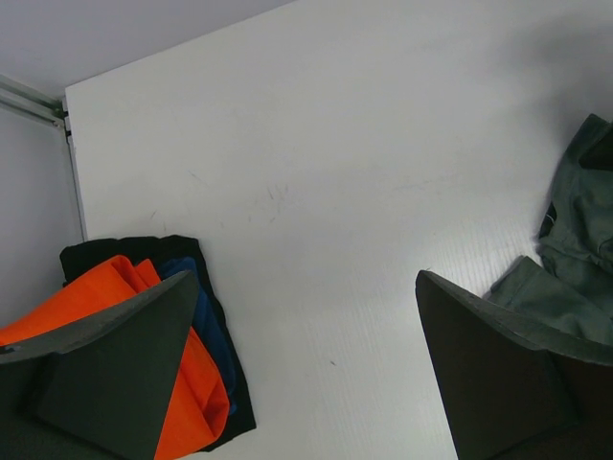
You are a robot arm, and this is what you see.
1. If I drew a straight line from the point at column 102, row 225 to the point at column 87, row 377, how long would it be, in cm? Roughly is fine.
Around 48 centimeters.
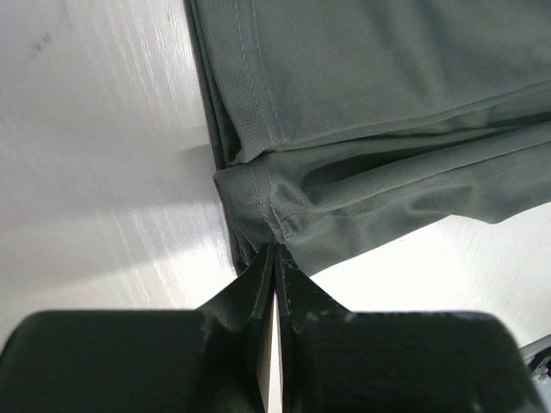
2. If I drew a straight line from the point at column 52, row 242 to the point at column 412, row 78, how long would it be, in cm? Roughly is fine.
Around 17 centimeters.
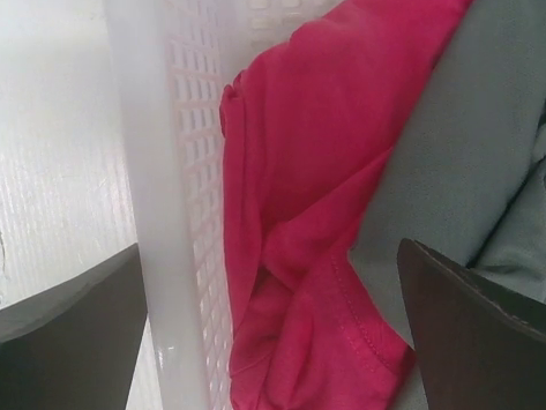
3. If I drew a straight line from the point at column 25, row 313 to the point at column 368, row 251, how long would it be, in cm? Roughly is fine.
Around 12 centimeters.
